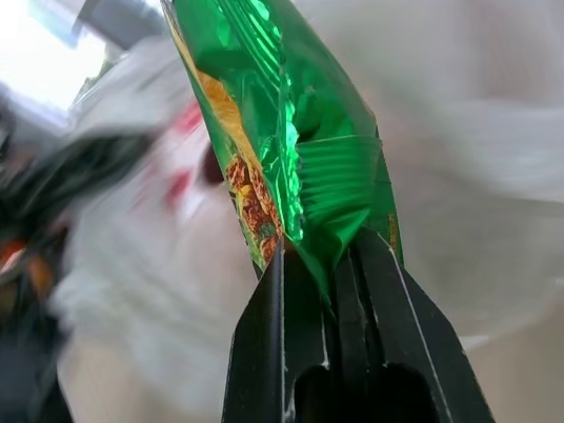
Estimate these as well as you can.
Q1. Length of the straight line joining point x=265, y=142 and point x=418, y=305?
A: 5 centimetres
B: 8 centimetres
A1. A

Q2. distance from camera to point x=418, y=305?
A: 17 centimetres
B: 6 centimetres
C: 10 centimetres
D: 4 centimetres
A2. B

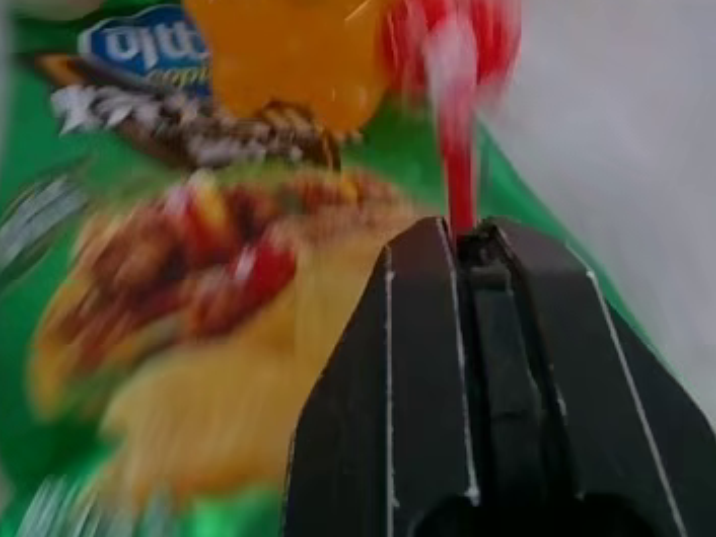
Q3. Length of the straight line joining point x=189, y=475 and point x=577, y=343?
A: 5 centimetres
B: 7 centimetres
A3. B

Q4. distance from camera to point x=161, y=513?
A: 7 centimetres
B: 19 centimetres
C: 31 centimetres
D: 12 centimetres
A4. D

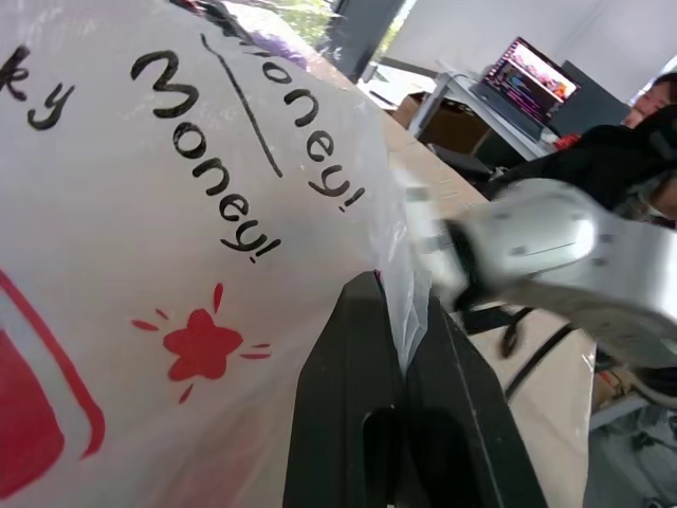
Q5. Length of the straight line joining point x=206, y=141 and point x=361, y=276?
A: 2 centimetres
B: 4 centimetres
C: 8 centimetres
D: 14 centimetres
A5. B

Q6. distance from camera to point x=296, y=242?
A: 5 centimetres
B: 10 centimetres
C: 19 centimetres
A6. B

